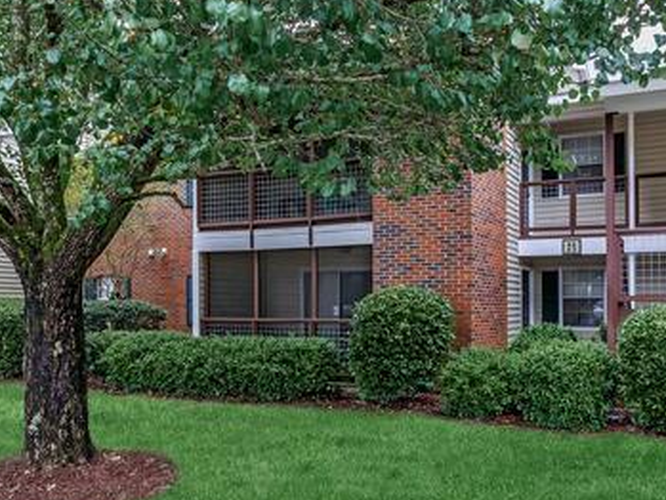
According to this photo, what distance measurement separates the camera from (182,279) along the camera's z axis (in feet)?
61.3

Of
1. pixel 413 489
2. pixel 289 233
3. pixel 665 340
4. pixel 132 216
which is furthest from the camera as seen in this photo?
pixel 132 216

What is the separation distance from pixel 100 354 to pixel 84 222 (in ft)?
23.3

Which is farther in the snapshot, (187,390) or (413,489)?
(187,390)

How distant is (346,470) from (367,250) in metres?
6.15

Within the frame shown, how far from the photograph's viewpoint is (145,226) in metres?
18.5

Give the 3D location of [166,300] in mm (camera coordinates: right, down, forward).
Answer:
(-4120, 1279, 18790)

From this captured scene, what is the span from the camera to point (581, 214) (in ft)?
43.4

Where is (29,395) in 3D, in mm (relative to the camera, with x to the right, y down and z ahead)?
(-2709, 1317, 6809)

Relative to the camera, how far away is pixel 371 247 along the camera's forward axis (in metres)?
12.3

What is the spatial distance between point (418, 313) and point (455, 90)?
18.8ft

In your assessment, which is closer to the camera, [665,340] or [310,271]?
[665,340]

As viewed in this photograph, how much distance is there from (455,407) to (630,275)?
4977 millimetres

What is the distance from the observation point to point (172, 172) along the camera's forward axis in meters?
4.99

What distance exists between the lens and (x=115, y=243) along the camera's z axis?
18419 millimetres

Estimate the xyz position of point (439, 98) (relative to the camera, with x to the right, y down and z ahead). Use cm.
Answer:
(61, -86, 418)

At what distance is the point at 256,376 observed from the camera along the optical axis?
34.5ft

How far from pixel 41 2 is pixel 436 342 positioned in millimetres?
6694

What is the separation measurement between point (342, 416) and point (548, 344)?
2754 millimetres

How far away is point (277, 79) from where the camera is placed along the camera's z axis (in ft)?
14.3

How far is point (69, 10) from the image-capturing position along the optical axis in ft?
15.2

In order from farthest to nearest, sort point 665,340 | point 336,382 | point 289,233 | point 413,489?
point 289,233
point 336,382
point 665,340
point 413,489

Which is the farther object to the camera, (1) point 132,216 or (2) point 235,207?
(1) point 132,216
